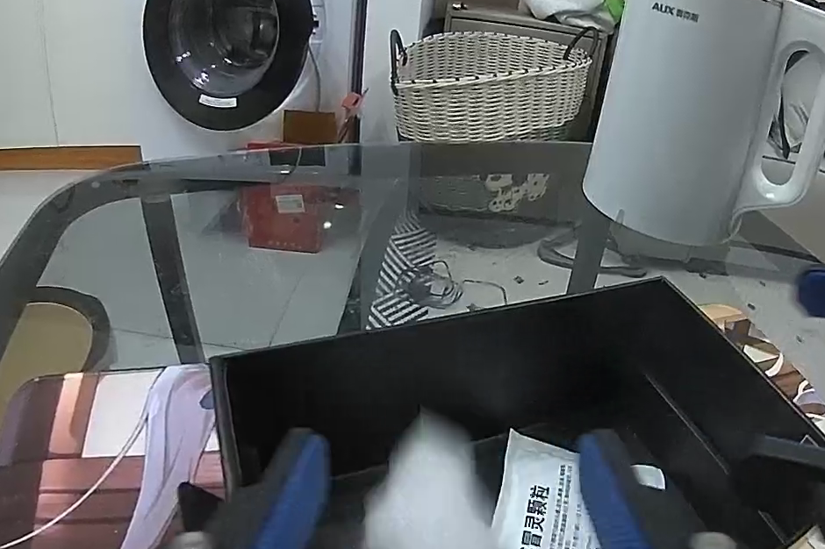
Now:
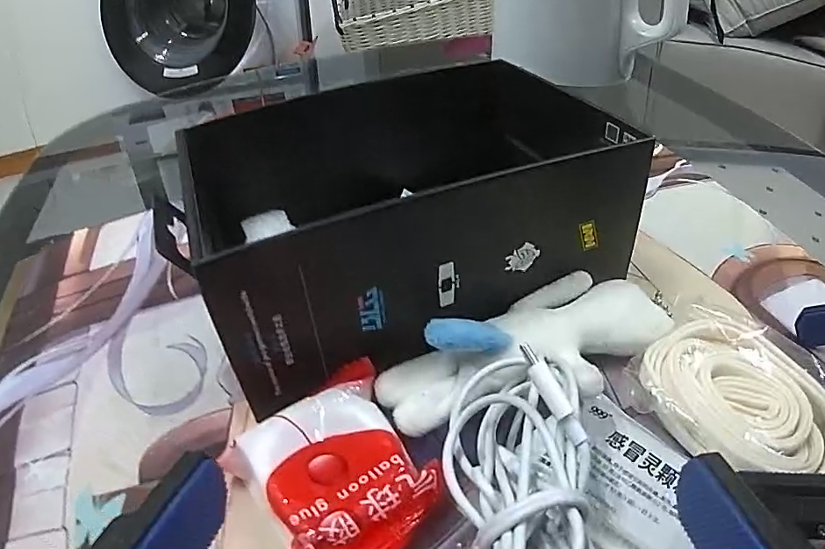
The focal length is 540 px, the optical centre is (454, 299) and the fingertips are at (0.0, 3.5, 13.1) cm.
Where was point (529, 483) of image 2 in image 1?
out of view
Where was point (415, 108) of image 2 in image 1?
[545, 334]
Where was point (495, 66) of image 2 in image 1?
[650, 290]
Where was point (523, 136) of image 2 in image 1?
[662, 378]
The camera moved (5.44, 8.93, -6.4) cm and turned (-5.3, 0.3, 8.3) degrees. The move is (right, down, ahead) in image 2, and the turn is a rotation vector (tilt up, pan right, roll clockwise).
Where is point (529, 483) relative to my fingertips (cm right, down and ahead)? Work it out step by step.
In image 1: out of view, so can't triangulate
Depth ≈ 13.0 cm
Right of the camera ≈ 1.9 cm
Down from the camera ≈ 4.6 cm
Offset = (right, down, depth) - fingertips = (1.9, 4.6, 13.0) - (0.0, 3.5, 13.1) = (1.9, 1.1, -0.1) cm
Would the fingertips close on that exact spot? maybe
